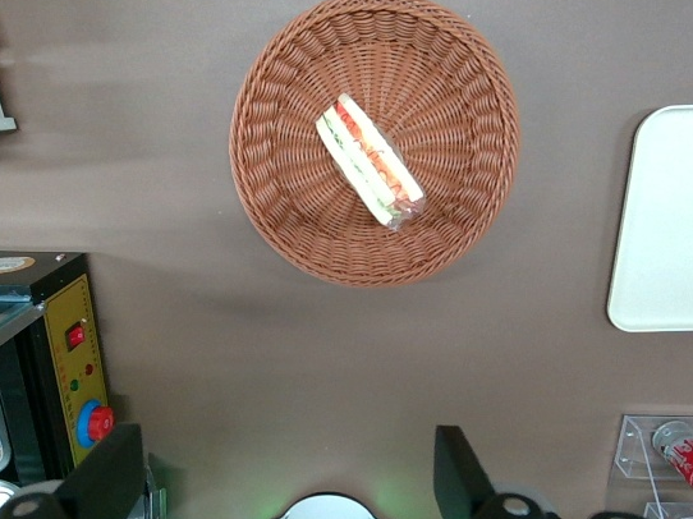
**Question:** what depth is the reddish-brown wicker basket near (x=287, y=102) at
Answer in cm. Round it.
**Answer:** roughly 54 centimeters

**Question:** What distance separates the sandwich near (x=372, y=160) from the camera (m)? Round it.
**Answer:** roughly 0.47 meters

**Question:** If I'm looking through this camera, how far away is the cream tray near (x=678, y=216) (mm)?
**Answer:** roughly 584 millimeters

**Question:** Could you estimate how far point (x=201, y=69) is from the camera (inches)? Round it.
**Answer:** roughly 21 inches

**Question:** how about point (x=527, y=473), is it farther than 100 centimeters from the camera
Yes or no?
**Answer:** no

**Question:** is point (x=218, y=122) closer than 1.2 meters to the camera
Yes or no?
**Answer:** yes

